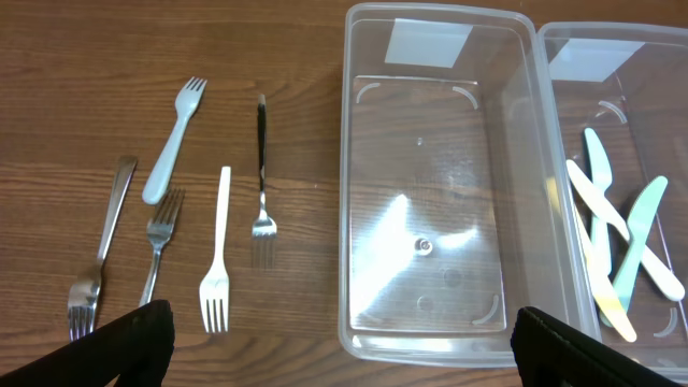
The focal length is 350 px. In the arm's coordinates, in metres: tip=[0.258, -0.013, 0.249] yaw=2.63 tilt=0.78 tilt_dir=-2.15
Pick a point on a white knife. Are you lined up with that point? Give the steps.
White knife: at (668, 283)
Going straight down, the gripper lands at: (326, 313)
Offset right in the image ≈ 0.349 m
Offset up in the image ≈ 0.031 m
Image right, in the arm's axes = (cos(yaw), sin(yaw)) = (cos(2.63), sin(2.63)) = (-0.872, 0.490)
Image up, in the arm's axes = (-sin(yaw), cos(yaw)) = (-0.490, -0.872)
Move = offset right × image right + offset up × image up = 0.349 × (-0.872, 0.490) + 0.031 × (-0.490, -0.872) = (-0.320, 0.144) m
Goal = tip + move = (0.258, -0.013) + (-0.320, 0.144) = (-0.062, 0.131) m
Length of the move = √((-0.320)² + 0.144²) = 0.351 m
Lined up (within 0.02 m)? 0.351 ≥ 0.02, so no
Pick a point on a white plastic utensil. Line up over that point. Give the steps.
White plastic utensil: at (189, 95)
Going straight down, the gripper lands at: (326, 313)
Offset right in the image ≈ -0.161 m
Offset up in the image ≈ 0.232 m
Image right, in the arm's axes = (cos(yaw), sin(yaw)) = (cos(2.63), sin(2.63)) = (-0.872, 0.490)
Image up, in the arm's axes = (-sin(yaw), cos(yaw)) = (-0.490, -0.872)
Move = offset right × image right + offset up × image up = -0.161 × (-0.872, 0.490) + 0.232 × (-0.490, -0.872) = (0.027, -0.281) m
Goal = tip + move = (0.258, -0.013) + (0.027, -0.281) = (0.285, -0.294) m
Length of the move = √(0.027² + (-0.281)²) = 0.282 m
Lined up to begin with (within 0.02 m)? 0.282 ≥ 0.02, so no
